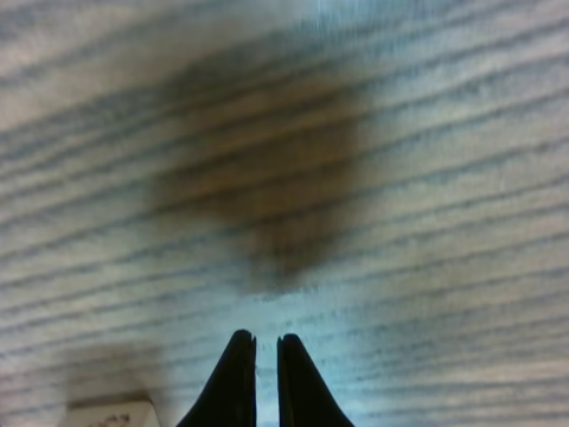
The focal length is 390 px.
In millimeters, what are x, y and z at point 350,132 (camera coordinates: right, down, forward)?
(17, -20, 97)

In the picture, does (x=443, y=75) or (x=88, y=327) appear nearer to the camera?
(x=443, y=75)

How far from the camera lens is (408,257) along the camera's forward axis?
10.7 cm

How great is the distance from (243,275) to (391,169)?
50 millimetres

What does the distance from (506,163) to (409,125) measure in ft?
0.090

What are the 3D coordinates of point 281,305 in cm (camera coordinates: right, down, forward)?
(-0.1, 2.7, 11.2)

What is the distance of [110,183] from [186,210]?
2.1 cm

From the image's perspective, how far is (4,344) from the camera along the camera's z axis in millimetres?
118

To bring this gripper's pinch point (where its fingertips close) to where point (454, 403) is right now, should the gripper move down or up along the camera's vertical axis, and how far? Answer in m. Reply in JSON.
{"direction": "down", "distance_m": 0.026}

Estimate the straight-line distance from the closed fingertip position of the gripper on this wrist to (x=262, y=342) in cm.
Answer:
2.3

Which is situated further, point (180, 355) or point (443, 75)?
point (180, 355)

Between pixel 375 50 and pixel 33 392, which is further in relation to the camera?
pixel 33 392

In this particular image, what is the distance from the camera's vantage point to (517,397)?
0.400 feet

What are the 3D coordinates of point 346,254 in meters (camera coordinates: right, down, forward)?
(0.017, 0.011, 0.107)

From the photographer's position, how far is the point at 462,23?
0.089 metres

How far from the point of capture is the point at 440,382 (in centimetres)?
12.0

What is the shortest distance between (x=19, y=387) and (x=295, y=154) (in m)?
0.117

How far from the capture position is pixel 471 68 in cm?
9.2

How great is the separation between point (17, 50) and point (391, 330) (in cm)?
12.4

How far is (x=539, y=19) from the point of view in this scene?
0.290 feet

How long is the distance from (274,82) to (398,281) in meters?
0.064

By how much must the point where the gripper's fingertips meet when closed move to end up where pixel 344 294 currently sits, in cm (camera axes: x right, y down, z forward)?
(1.9, -1.1, 1.6)

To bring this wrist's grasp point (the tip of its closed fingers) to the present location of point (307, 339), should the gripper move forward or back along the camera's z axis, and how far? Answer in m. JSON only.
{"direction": "forward", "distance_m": 0.021}

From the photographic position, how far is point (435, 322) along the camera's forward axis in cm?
11.4

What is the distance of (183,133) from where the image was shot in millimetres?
97
